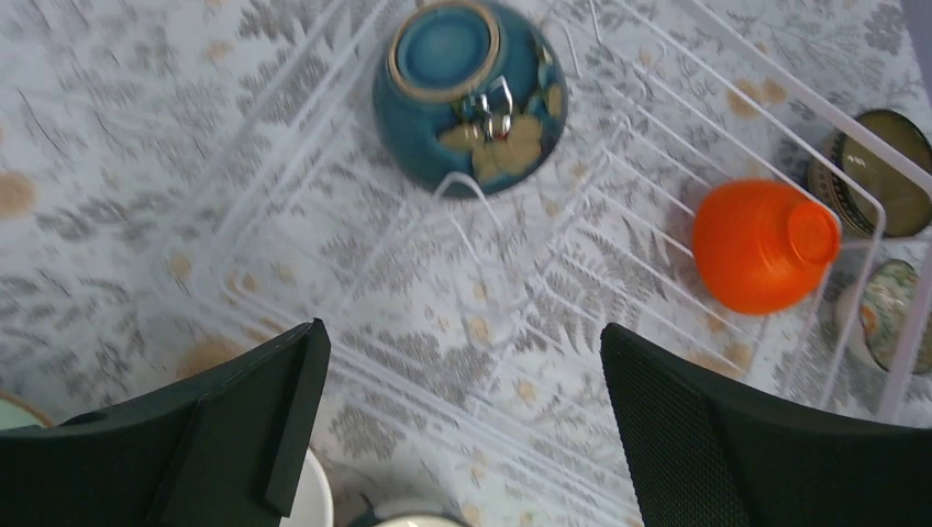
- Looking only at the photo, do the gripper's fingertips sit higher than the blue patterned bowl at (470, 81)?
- no
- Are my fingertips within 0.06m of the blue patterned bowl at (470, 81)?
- no
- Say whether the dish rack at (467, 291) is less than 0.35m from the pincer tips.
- yes
